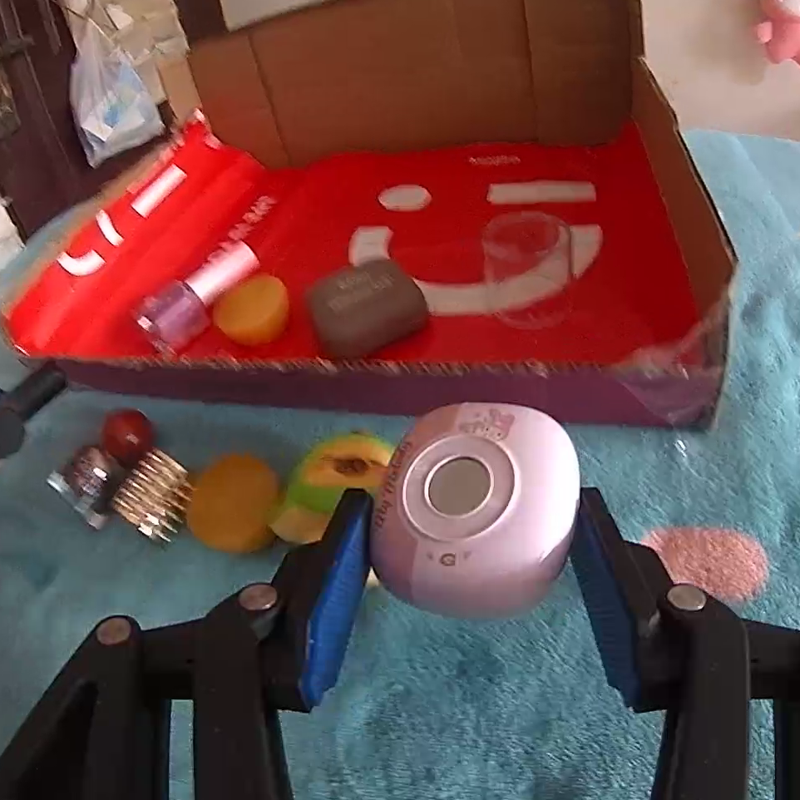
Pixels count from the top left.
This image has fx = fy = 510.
**Question:** depth check: moving the pink nail polish bottle to the studded gold cylinder, does it go closer to the camera or farther from it?
(A) closer
(B) farther
**Answer:** (A) closer

**Question:** Which way along the image's horizontal axis does the orange disc need to go to meet the brown case seen at column 369, row 315? Choose left or right.
(A) left
(B) right
**Answer:** (B) right

**Question:** The rounded pink container seen at column 477, row 511 stays put; to reach it, must the red round cap seen at column 129, row 431 move farther from the camera or closer to it?
(A) closer
(B) farther
**Answer:** (A) closer

